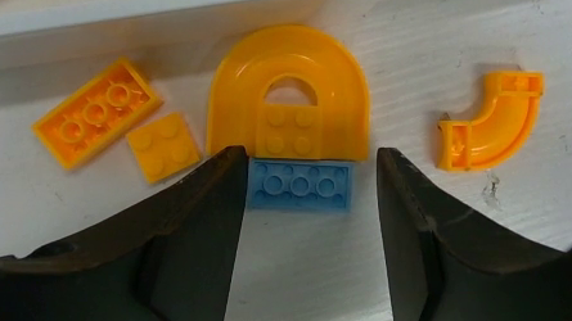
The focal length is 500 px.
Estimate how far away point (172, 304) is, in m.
0.084
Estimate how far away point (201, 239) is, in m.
0.102
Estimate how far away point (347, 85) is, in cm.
15.3
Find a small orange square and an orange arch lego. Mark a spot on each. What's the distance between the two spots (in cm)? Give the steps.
Small orange square: at (163, 147), depth ~ 14.4 cm
Orange arch lego: at (327, 129), depth ~ 15.1 cm
Offset in the image plane ~ 4.7 cm
Depth offset = 15.1 - 14.4 = 0.7 cm
Distance = sqrt(offset in the image plane**2 + depth offset**2) = sqrt(4.7**2 + 0.7**2) = 4.8 cm
